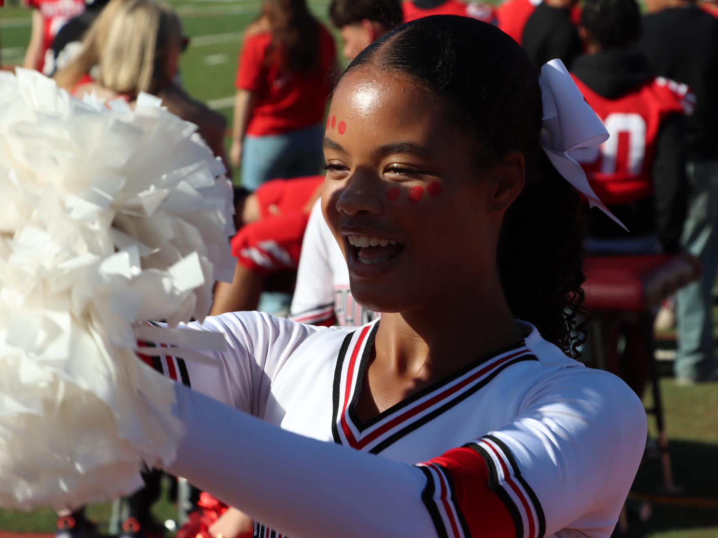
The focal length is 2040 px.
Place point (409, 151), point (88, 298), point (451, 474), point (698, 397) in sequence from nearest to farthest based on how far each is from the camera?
point (88, 298)
point (451, 474)
point (409, 151)
point (698, 397)

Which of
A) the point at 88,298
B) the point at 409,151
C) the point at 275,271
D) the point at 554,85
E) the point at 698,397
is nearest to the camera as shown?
the point at 88,298

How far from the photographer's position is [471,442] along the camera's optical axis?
231cm

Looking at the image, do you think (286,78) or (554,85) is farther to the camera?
(286,78)

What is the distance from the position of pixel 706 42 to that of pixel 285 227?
4182 millimetres

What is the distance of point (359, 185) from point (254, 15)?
42.6 meters

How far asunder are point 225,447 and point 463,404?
889 mm

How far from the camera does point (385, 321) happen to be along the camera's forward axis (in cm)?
314

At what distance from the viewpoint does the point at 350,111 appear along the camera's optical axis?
2.75 m

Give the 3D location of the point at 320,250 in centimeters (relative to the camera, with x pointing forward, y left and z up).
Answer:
(553, 10, 5)

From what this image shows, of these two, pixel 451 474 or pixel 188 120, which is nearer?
pixel 451 474

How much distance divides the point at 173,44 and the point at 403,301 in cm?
546

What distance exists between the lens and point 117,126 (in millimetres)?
1832

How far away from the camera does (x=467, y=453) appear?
88.7 inches

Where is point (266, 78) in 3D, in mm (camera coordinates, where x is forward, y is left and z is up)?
(12103, 552, 1131)

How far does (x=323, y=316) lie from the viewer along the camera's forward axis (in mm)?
5586

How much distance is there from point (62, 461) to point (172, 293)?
185 mm

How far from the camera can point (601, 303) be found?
7780mm

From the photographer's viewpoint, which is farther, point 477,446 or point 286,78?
point 286,78

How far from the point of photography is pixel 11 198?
1.79 meters

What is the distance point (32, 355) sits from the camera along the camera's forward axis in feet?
5.59

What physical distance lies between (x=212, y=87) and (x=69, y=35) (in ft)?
64.7

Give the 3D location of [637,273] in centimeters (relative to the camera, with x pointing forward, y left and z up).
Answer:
(775, -106, -2)
